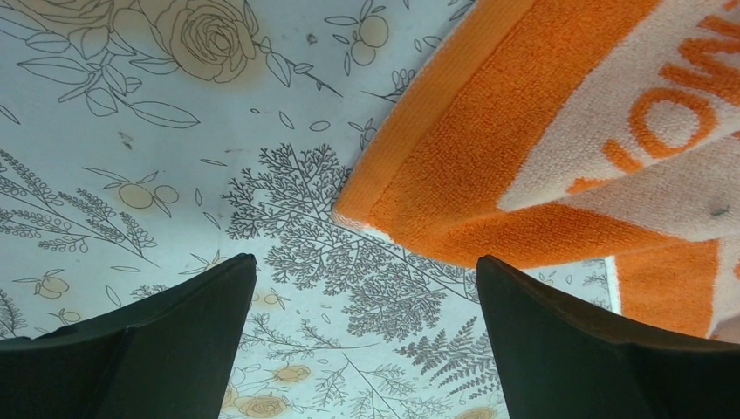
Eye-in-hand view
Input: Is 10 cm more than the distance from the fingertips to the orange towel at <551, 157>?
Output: Yes
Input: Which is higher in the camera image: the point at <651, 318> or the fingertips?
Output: The fingertips
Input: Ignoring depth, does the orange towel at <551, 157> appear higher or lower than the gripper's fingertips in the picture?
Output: Higher
